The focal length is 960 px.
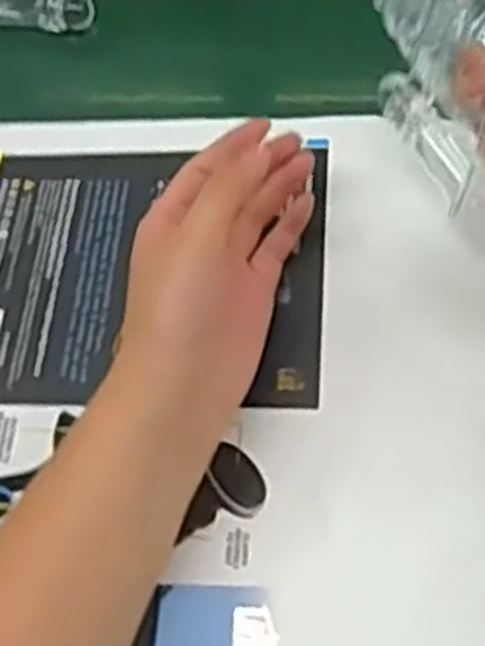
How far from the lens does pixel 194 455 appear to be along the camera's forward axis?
0.42 metres

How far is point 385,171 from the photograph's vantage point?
503mm

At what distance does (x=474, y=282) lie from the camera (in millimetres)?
471

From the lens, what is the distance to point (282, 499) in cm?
44.6

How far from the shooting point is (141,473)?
1.299ft

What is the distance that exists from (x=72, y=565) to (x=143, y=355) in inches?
3.17

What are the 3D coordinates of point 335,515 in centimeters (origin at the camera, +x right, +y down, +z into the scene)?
(4.2, 8.2, 44.0)

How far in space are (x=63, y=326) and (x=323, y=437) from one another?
0.468 feet

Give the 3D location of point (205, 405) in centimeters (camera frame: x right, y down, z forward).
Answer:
(-1.5, 3.3, 41.4)

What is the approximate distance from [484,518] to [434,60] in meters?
0.21

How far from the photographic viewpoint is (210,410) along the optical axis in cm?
41.7

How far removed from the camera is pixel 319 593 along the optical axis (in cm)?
42.9

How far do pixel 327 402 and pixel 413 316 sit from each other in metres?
0.06

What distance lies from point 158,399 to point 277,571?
0.10 meters

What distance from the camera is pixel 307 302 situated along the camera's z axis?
0.48 metres

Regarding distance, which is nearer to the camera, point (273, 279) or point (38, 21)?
point (273, 279)

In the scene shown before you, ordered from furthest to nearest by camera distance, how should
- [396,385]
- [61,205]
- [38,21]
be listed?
1. [38,21]
2. [61,205]
3. [396,385]

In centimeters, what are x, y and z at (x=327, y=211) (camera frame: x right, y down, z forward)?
(4.5, -5.8, 49.8)

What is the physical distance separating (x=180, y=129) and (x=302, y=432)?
0.635 feet

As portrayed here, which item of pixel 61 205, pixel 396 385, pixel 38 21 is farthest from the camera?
pixel 38 21

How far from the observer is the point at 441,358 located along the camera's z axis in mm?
458

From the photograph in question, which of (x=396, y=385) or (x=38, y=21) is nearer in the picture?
(x=396, y=385)
